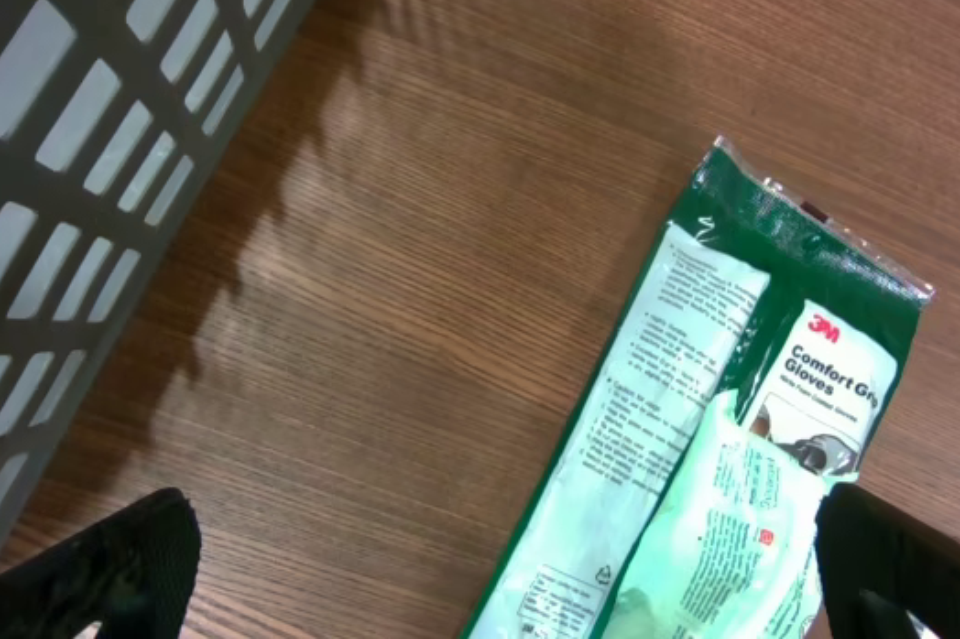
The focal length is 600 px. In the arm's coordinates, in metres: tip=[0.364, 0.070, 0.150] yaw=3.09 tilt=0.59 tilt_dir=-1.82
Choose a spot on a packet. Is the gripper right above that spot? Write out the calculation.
Packet: at (770, 315)
Going straight down, the gripper lands at: (455, 435)
Offset right in the image: about 0.140 m
Offset up in the image: about 0.054 m
Image right, in the arm's axes = (cos(yaw), sin(yaw)) = (cos(3.09), sin(3.09)) = (-0.999, 0.052)
Image up, in the arm's axes = (-sin(yaw), cos(yaw)) = (-0.052, -0.999)
Move = offset right * image right + offset up * image up = 0.140 * (-0.999, 0.052) + 0.054 * (-0.052, -0.999) = (-0.143, -0.047) m
Goal = tip + move = (0.364, 0.070) + (-0.143, -0.047) = (0.221, 0.023) m
Distance to move = sqrt((-0.143)^2 + (-0.047)^2) = 0.151 m
Lined up (within 0.02 m)? 0.151 >= 0.02, so no
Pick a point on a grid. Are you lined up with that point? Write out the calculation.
Grid: at (94, 77)
Going straight down, the gripper lands at: (455, 435)
Offset right in the image: about -0.090 m
Offset up in the image: about 0.090 m
Image right, in the arm's axes = (cos(yaw), sin(yaw)) = (cos(3.09), sin(3.09)) = (-0.999, 0.052)
Image up, in the arm's axes = (-sin(yaw), cos(yaw)) = (-0.052, -0.999)
Move = offset right * image right + offset up * image up = -0.090 * (-0.999, 0.052) + 0.090 * (-0.052, -0.999) = (0.085, -0.095) m
Goal = tip + move = (0.364, 0.070) + (0.085, -0.095) = (0.449, -0.025) m
Distance to move = sqrt(0.085^2 + (-0.095)^2) = 0.127 m
Lined up (within 0.02 m)? 0.127 >= 0.02, so no
